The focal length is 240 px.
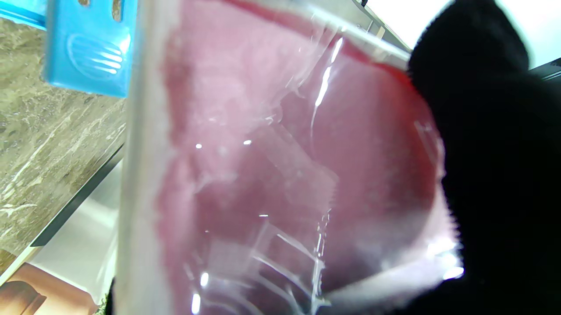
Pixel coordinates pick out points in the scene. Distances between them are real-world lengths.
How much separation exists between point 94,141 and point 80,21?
12.86 inches

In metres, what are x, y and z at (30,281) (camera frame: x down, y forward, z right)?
(0.230, 0.428, -0.443)

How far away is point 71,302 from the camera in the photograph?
0.447m

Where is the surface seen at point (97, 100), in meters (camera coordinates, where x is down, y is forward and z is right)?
(-0.066, 0.281, -0.207)

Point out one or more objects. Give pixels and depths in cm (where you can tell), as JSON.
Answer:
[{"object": "scoop", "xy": [87, 48], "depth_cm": 9.1}, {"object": "bottle", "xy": [280, 166]}]

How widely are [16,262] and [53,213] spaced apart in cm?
10.8

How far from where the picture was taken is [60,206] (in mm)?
398

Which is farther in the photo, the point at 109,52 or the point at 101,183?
the point at 101,183

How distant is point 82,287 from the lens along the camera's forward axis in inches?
18.15

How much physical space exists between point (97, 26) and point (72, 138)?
0.873 feet

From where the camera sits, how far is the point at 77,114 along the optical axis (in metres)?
0.264

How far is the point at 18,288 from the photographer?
41.7cm

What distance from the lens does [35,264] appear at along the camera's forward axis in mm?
439

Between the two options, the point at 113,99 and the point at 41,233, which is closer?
the point at 113,99

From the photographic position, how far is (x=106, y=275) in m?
0.481

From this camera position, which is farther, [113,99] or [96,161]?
[96,161]

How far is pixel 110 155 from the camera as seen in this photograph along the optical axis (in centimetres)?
45.5

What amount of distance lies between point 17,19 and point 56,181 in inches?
10.74
